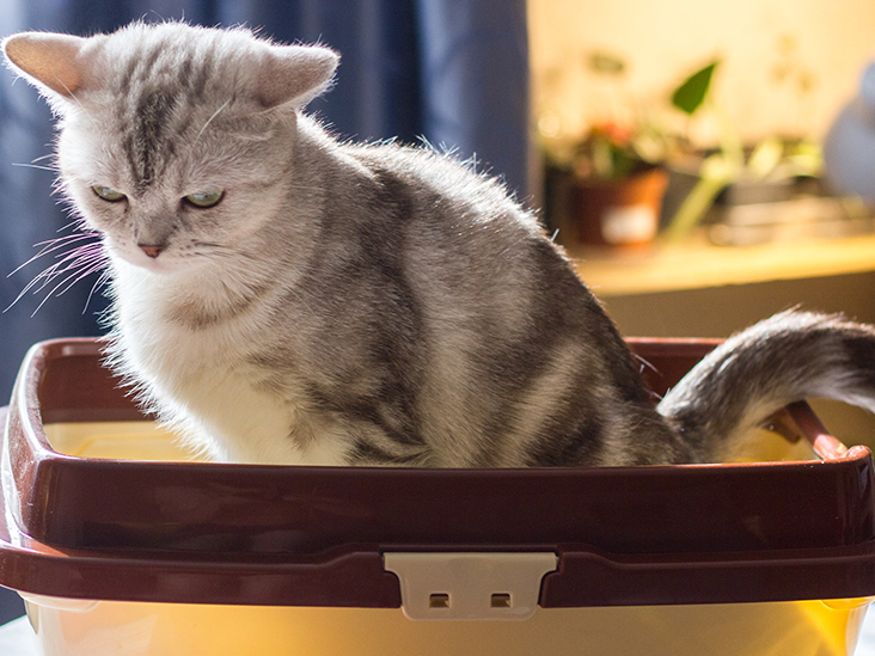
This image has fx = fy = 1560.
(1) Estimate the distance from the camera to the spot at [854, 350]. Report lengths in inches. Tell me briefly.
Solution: Depth: 32.5 in.
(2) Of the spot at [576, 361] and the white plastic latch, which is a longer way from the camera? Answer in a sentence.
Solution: My answer is the spot at [576, 361].
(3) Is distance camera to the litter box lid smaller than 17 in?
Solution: no
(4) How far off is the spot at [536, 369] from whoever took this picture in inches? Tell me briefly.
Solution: Somewhere near 31.9 in.
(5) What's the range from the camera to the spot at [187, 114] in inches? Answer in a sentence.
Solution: It's 29.8 in away.
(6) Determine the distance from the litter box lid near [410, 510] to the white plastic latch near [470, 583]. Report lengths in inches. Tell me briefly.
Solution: Close to 1.5 in.
